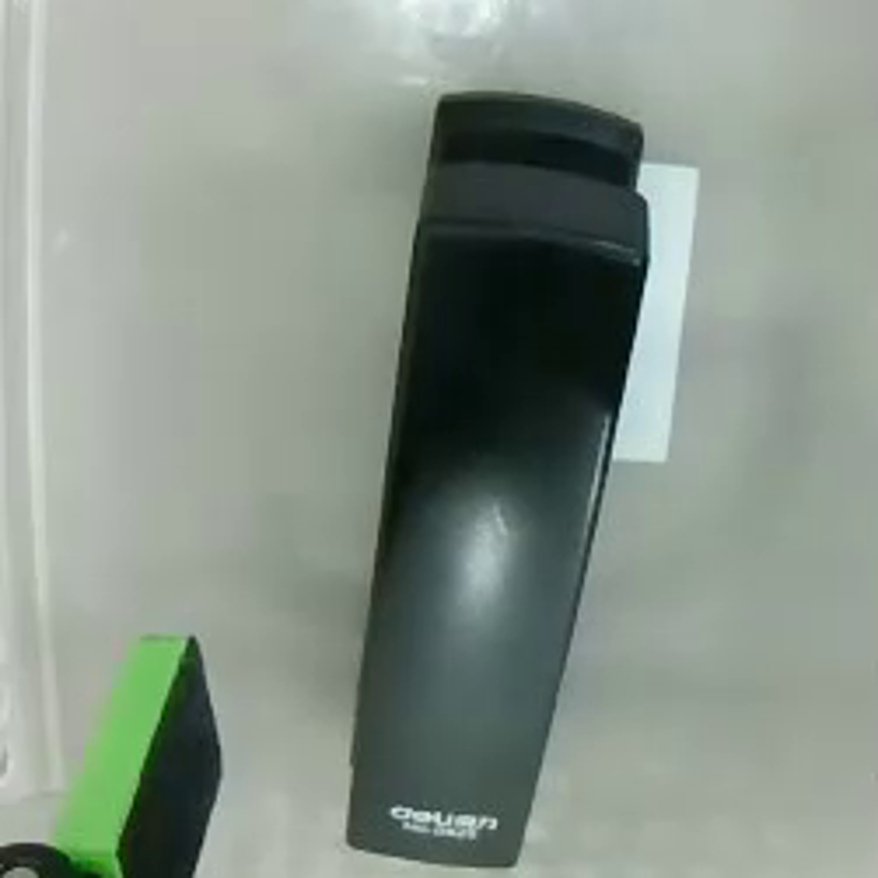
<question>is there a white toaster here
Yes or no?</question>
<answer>no</answer>
<question>Find a stapler. Give the pixel, then the depth in cm.</question>
<answer>(491, 484), 16.5 cm</answer>
